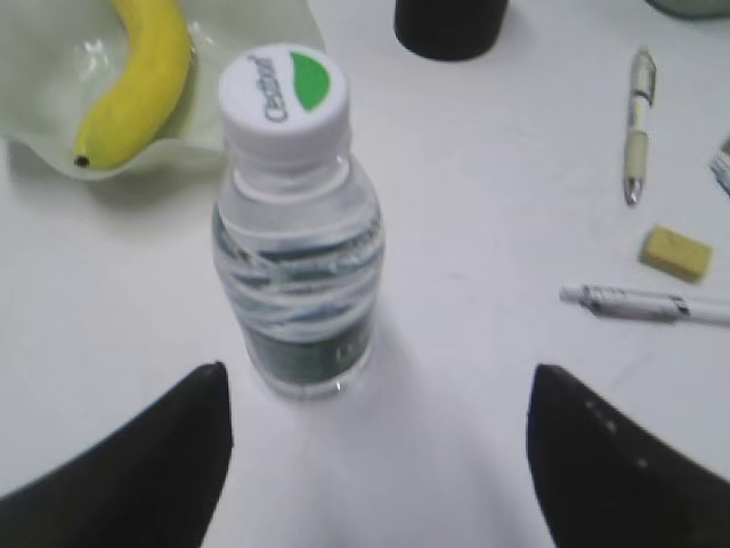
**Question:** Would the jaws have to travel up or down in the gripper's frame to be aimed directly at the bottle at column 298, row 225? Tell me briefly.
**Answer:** It's up in the gripper's frame.

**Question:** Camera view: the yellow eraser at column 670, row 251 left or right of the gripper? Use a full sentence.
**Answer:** Aligning the TCP with the yellow eraser at column 670, row 251 requires a shift to the right.

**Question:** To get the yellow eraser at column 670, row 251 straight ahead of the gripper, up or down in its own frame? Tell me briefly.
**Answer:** It's down.

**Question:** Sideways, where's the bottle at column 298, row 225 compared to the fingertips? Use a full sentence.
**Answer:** The side-to-side move that centers the gripper on the bottle at column 298, row 225 is 0.9 inches to the left.

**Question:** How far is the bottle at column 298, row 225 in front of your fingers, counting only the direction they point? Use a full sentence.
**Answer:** The approach depth from the fingertips to the bottle at column 298, row 225 is about 1.9 inches.

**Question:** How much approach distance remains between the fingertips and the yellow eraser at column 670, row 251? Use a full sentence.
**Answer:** Counting only the direction the gripper points, the yellow eraser at column 670, row 251 is ahead of the jaw tips by 7.3 inches.

